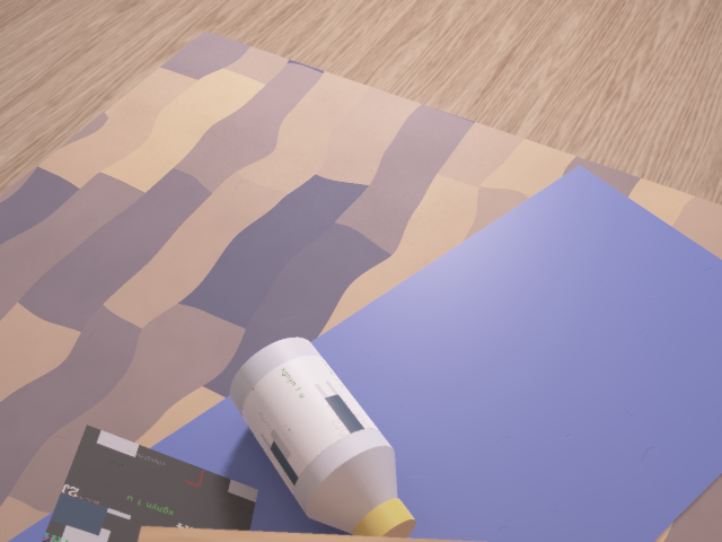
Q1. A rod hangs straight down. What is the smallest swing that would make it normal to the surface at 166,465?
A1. about 36 degrees

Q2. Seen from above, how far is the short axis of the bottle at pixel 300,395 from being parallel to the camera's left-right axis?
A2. about 33 degrees

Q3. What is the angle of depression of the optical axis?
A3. about 50 degrees

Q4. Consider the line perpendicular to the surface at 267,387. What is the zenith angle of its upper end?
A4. about 27 degrees

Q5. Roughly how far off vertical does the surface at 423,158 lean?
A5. about 90 degrees

